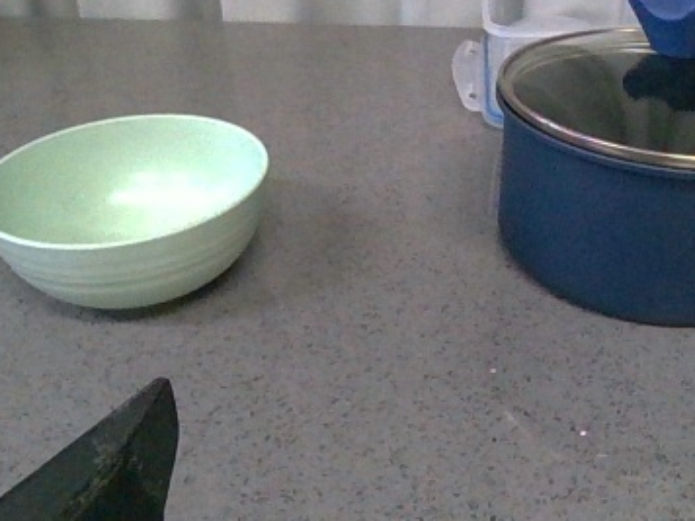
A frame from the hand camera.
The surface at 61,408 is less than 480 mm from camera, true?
yes
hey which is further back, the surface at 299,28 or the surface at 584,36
the surface at 299,28
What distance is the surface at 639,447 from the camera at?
294 mm
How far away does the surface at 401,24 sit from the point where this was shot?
755 mm
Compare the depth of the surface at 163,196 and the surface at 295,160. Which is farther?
the surface at 295,160
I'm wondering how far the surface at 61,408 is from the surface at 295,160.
235 mm
